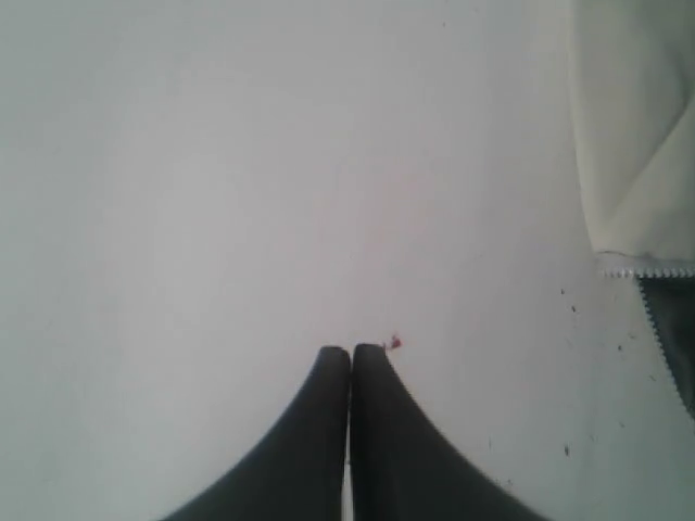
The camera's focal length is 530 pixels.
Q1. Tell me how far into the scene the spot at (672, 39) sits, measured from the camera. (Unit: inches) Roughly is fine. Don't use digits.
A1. eleven inches

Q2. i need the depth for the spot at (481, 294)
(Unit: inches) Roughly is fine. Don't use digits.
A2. eleven inches

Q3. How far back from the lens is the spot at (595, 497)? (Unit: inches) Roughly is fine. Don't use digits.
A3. twelve inches

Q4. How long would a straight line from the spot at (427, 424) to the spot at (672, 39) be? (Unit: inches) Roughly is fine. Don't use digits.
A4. eleven inches

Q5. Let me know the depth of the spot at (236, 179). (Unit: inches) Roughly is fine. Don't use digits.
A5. twelve inches

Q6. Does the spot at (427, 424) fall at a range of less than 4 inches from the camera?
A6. yes

